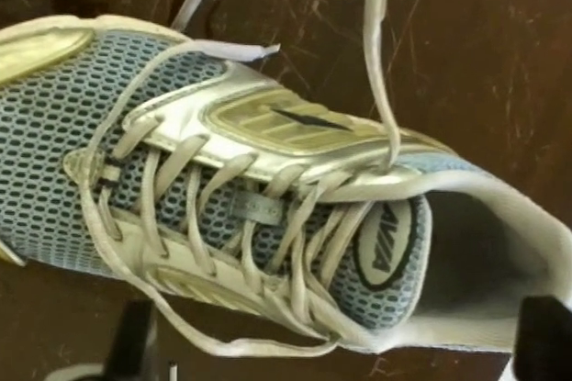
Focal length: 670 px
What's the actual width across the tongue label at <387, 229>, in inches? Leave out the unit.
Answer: 0.7
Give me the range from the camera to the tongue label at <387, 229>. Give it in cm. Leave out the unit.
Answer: 22.7
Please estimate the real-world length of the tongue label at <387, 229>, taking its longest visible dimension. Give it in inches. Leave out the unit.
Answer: 1.2
